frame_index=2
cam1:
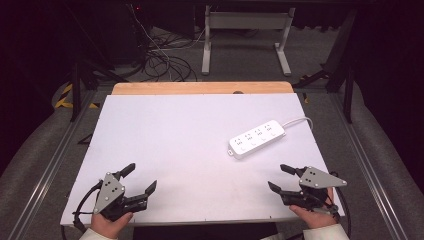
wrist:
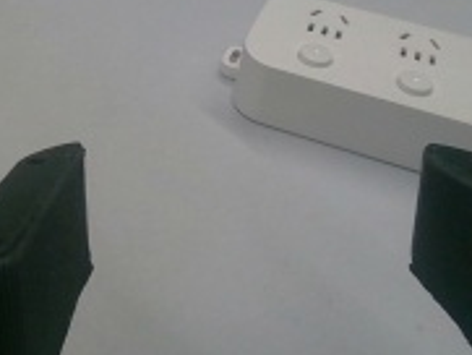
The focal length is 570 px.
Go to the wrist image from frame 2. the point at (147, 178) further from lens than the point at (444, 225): yep
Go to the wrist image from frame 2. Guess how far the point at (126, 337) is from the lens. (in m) Roughly 0.172 m.
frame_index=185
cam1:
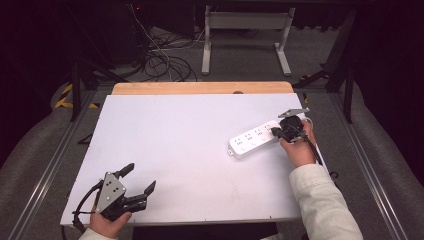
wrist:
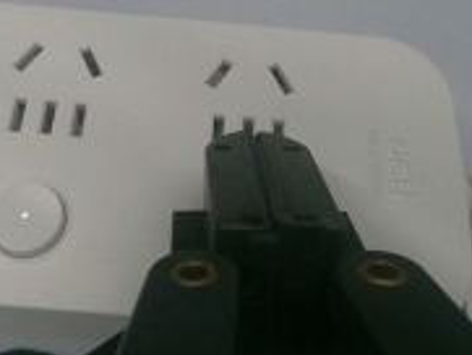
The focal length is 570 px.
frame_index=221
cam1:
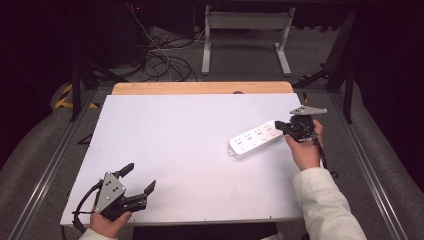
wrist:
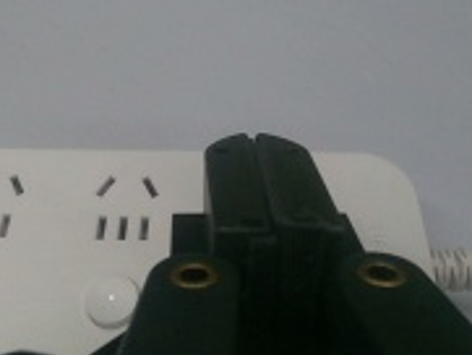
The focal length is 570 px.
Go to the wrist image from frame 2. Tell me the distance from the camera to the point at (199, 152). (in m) Depth: 0.233 m.
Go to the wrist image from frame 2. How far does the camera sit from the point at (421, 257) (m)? 0.109 m from the camera.
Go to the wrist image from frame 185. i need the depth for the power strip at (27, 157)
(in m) Maybe 0.110 m.
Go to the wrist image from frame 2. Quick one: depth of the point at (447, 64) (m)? I'd say 0.250 m.
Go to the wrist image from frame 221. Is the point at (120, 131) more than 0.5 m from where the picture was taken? nope
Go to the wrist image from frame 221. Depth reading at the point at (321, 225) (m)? Somewhere near 0.081 m.
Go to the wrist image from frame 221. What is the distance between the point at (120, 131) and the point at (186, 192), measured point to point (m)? 0.064 m
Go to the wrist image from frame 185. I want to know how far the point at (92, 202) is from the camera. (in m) Estimated at 0.109 m.
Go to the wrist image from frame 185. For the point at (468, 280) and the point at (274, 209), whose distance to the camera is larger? The point at (468, 280), I'd say.
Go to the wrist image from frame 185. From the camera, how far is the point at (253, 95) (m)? The depth is 0.122 m.
